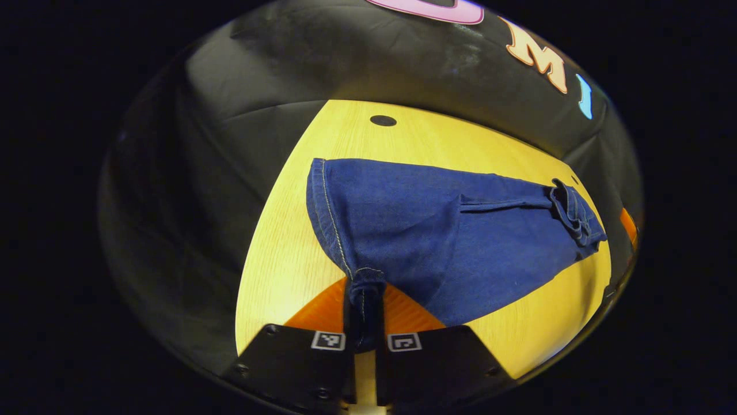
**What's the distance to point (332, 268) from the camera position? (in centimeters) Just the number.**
15

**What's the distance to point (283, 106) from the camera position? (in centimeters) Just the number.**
39

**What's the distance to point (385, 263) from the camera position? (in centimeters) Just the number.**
14

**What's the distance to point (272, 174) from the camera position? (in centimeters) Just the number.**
52

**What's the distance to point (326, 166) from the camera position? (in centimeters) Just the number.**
20

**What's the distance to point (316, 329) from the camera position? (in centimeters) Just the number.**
7

